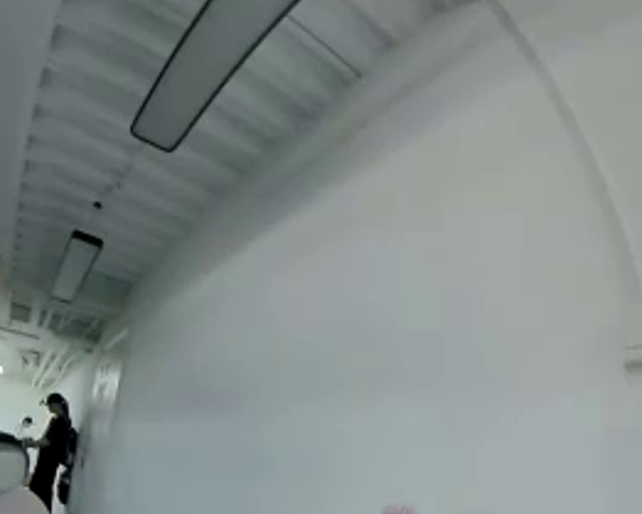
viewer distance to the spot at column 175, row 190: 2.2 m
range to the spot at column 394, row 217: 1.1 m
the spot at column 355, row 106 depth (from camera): 1.5 m
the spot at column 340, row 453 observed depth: 0.9 m
